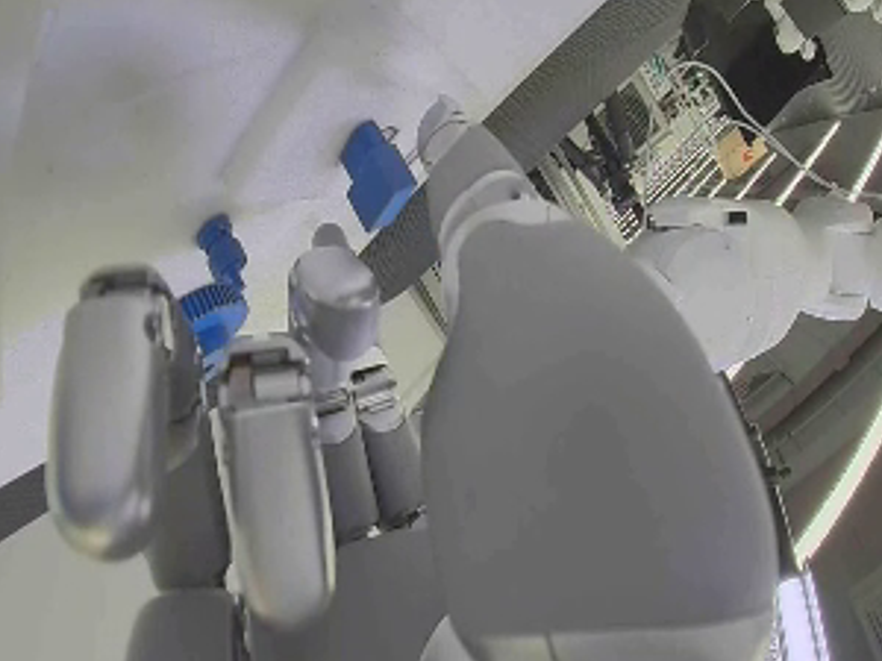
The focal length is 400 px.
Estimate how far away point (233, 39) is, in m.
0.076
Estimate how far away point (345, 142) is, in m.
0.139
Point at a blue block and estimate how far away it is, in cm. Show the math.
Pixel: (383, 186)
Opposite edges: (352, 186), (404, 159)
Size in pixels = √((404 − 352)² + (186 − 159)²) = 59 px
Real size ≈ 2.0 cm
Distance = focal length × real size / size in pixels = 400 × 2.0 / 59 = 13.6 cm
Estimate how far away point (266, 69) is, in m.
0.090
